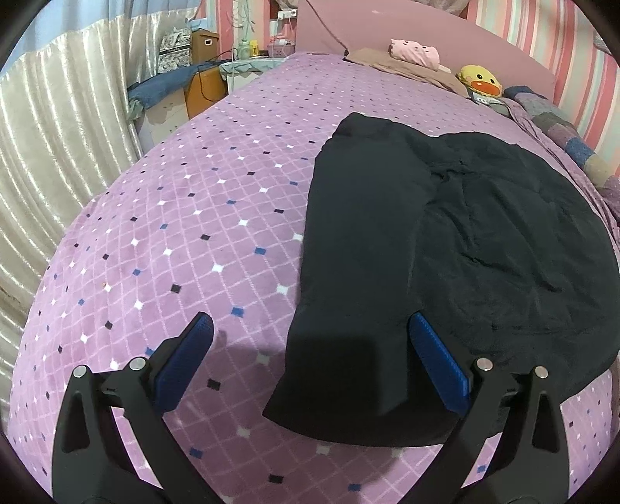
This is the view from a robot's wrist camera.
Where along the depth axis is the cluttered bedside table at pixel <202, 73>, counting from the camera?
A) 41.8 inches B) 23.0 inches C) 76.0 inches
A

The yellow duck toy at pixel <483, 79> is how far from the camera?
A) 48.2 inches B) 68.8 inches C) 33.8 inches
C

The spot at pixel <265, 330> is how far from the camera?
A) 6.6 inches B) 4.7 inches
A

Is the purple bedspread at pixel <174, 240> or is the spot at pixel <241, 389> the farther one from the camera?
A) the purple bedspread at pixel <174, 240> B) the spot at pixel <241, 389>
A

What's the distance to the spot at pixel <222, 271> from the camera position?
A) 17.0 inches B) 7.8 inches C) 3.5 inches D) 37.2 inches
B

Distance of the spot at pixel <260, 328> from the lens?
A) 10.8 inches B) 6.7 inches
B

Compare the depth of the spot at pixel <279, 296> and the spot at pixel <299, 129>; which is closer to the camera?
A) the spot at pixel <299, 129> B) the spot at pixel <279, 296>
B

